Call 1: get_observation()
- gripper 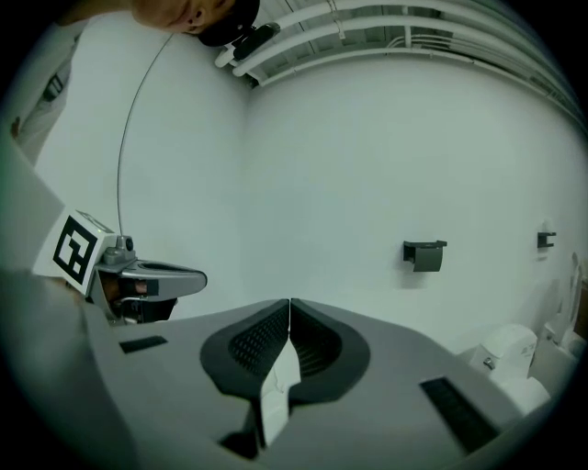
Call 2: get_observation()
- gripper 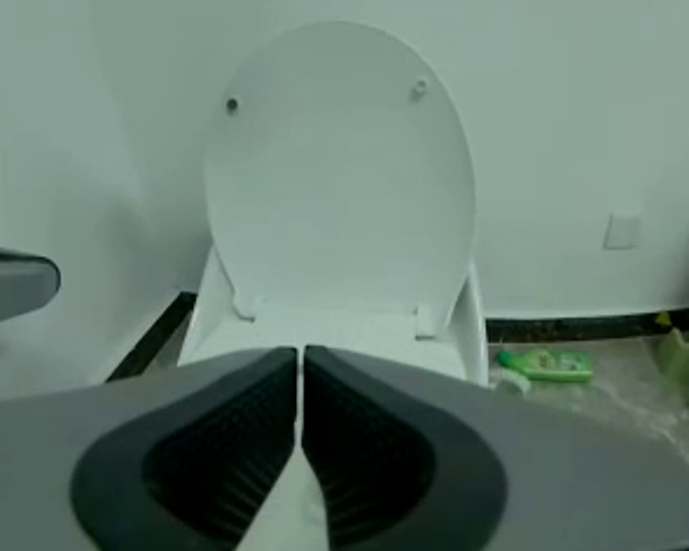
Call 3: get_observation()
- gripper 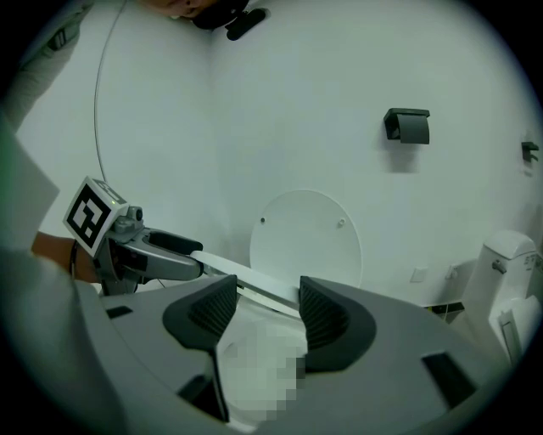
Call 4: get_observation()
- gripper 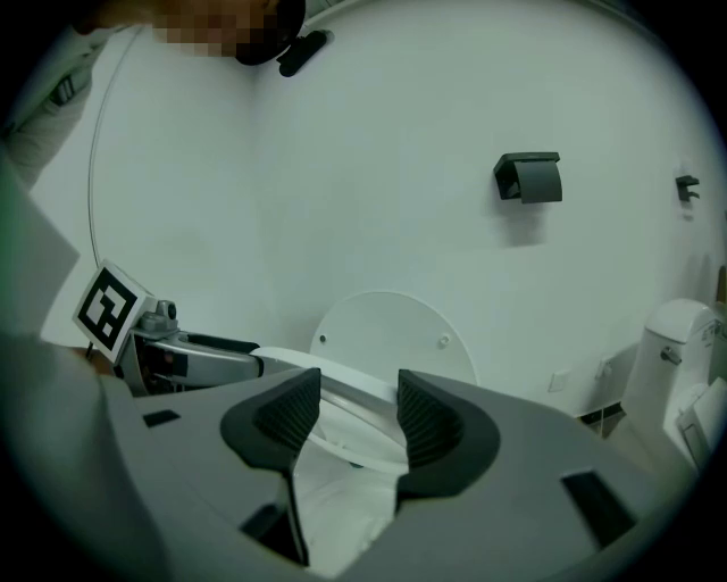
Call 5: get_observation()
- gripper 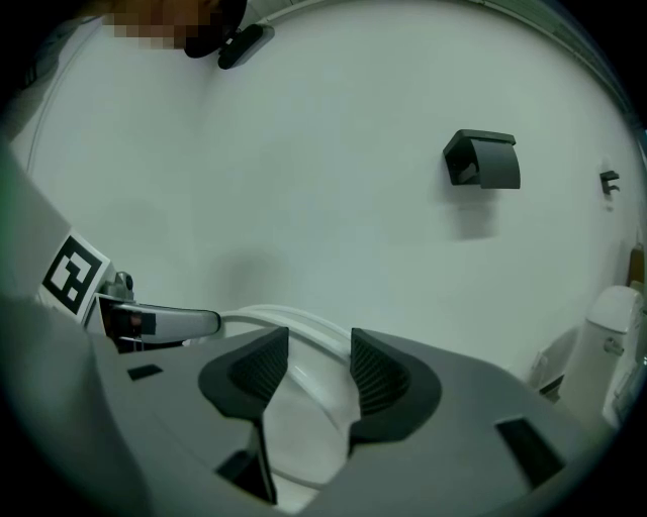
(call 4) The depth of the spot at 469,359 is 234 mm.
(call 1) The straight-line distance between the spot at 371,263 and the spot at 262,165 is 938 mm.
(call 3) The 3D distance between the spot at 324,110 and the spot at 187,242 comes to 715 mm.
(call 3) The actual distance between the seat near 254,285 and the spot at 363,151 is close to 633 mm.
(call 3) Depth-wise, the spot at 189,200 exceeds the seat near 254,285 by 622 mm.
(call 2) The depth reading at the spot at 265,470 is 99 mm.
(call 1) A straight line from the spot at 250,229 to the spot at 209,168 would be 501 mm long.
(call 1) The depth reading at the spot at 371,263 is 626 mm.
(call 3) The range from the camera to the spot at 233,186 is 870 mm.
